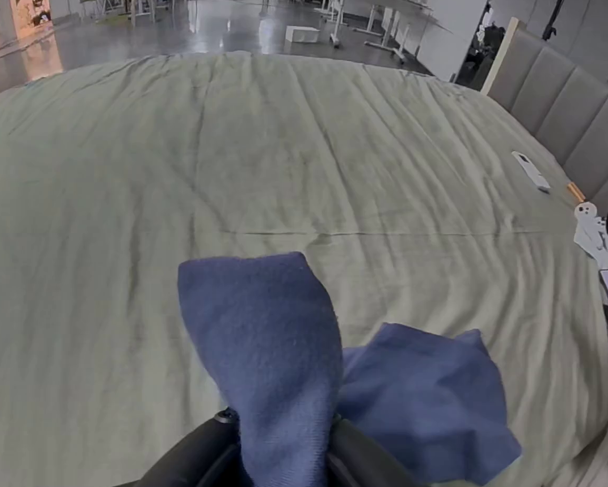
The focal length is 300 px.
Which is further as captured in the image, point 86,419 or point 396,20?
point 396,20

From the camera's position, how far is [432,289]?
0.35 m

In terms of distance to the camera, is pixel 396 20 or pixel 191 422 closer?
pixel 191 422

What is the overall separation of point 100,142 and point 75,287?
0.30m

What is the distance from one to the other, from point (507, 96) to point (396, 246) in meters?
1.06

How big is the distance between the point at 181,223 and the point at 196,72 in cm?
54.3

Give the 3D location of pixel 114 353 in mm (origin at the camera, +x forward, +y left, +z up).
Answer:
(229, 176, -101)

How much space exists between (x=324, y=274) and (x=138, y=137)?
0.39m

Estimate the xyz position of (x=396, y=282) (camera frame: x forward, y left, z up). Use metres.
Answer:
(0.343, -0.109, -0.044)

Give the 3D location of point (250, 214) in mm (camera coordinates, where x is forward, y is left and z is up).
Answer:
(368, 66, 36)

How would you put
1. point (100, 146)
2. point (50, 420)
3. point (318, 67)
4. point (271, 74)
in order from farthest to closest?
point (318, 67) → point (271, 74) → point (100, 146) → point (50, 420)

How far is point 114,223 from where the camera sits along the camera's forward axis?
1.059ft

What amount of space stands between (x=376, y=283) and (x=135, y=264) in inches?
10.70

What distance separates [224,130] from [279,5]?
570.8 cm

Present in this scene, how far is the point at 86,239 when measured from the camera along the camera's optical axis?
301mm

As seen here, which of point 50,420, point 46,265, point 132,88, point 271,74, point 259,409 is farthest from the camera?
point 271,74

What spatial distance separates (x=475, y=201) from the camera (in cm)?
49.2

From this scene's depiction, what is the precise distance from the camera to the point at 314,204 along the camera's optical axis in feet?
1.31

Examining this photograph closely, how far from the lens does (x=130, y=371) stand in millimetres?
223

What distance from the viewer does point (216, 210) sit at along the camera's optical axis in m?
0.36

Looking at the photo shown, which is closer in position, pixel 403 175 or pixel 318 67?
pixel 403 175

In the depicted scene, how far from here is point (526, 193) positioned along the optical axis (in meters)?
0.57

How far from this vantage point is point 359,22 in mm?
4065
